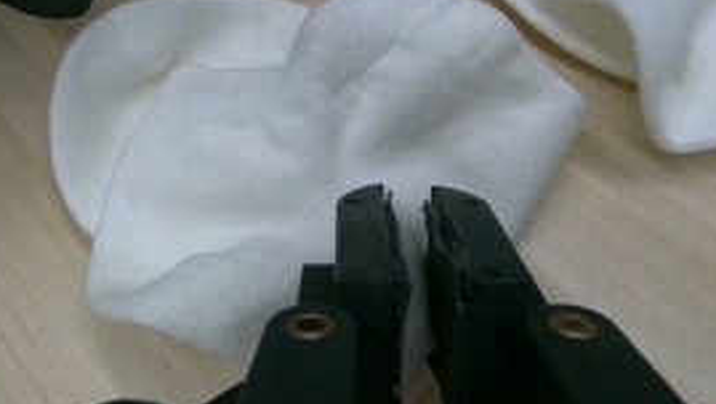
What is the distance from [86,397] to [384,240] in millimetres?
70

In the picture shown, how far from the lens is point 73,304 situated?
0.117 m

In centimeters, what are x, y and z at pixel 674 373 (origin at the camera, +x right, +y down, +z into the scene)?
(5.8, 3.2, 10.6)

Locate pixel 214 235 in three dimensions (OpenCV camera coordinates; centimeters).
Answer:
(-2.4, 0.6, 9.8)

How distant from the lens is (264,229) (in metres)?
0.098

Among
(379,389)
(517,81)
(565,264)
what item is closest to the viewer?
(379,389)

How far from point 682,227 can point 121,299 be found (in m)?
0.109

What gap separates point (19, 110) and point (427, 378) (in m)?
0.117

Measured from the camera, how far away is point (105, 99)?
119 millimetres

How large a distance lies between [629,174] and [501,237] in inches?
2.45

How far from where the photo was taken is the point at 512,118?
0.096 m

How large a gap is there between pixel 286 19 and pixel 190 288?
6.5 cm

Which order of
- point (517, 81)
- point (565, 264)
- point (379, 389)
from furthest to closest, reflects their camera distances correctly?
point (565, 264) → point (517, 81) → point (379, 389)

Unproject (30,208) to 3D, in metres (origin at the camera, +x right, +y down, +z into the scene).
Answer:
(-0.073, 0.001, 0.128)

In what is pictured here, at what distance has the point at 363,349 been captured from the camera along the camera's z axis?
73 millimetres

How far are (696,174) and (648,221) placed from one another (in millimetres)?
17

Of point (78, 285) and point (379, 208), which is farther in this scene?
point (78, 285)

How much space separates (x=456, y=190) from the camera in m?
0.090

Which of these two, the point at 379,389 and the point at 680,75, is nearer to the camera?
the point at 379,389

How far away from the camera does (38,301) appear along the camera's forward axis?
0.117m

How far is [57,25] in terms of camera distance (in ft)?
0.501

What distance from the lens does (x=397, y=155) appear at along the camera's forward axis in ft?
0.318

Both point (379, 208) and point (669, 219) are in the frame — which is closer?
point (379, 208)
